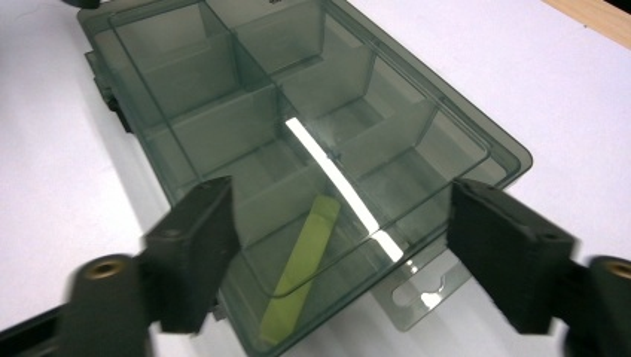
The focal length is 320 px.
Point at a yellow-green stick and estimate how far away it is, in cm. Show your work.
Position in the image: (301, 268)
Edges: (285, 265), (312, 276)
Apparent size = √((312 - 285)² + (276 - 265)²) = 29 px
True size ≈ 1.3 cm
Distance = focal length × true size / apparent size = 320 × 1.3 / 29 = 14.3 cm
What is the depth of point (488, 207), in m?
0.079
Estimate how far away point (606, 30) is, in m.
0.300
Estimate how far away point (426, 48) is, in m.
0.242
